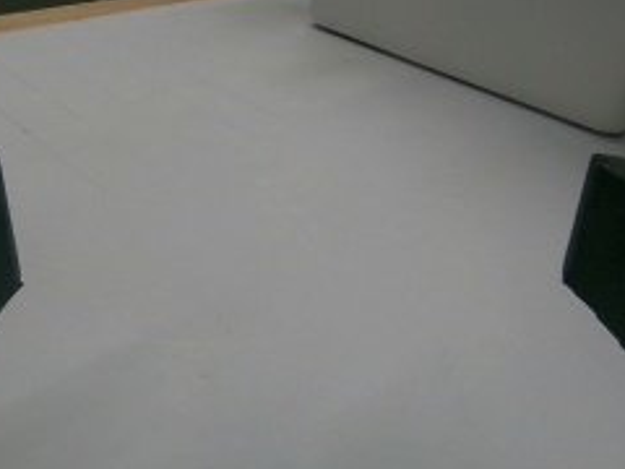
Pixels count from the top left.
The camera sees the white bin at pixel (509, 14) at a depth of 35.7 cm.
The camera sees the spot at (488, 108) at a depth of 38.1 cm.
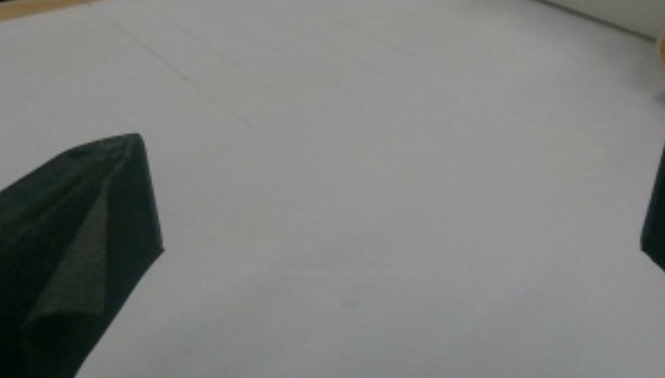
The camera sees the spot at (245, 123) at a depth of 24.9 cm.
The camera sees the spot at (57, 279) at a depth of 6.5 cm.
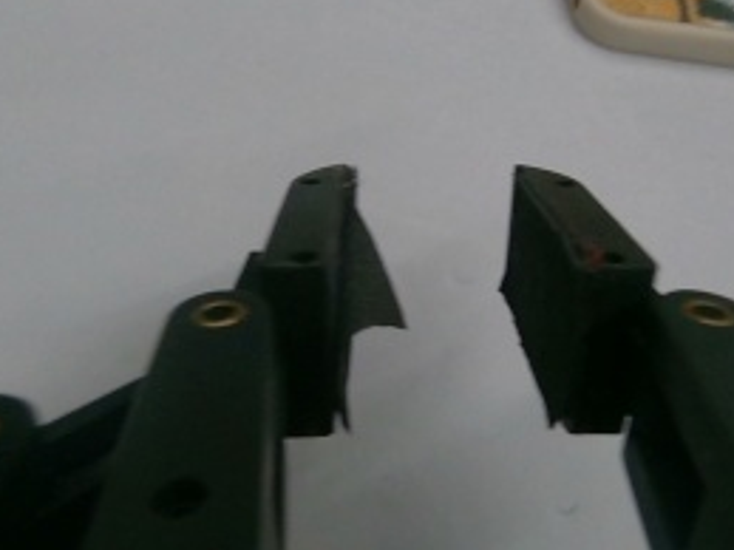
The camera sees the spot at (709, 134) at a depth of 19.0 cm.
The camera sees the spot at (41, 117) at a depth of 15.3 cm.
